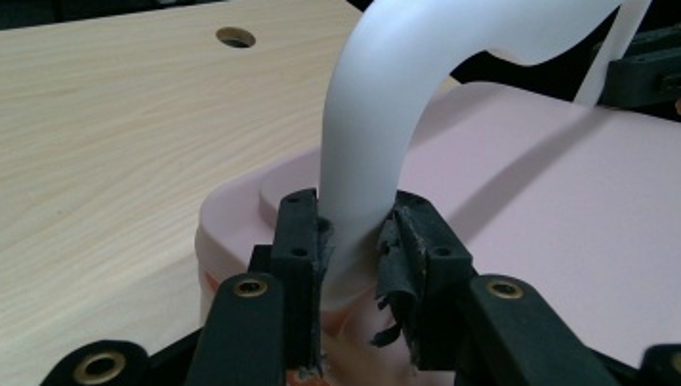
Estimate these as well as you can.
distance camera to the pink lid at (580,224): 5.9 in
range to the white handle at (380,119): 3.4 in
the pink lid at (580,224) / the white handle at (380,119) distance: 4.1 in
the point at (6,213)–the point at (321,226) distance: 11.7 in
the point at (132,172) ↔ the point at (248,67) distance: 8.3 in
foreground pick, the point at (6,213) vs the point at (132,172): the point at (6,213)
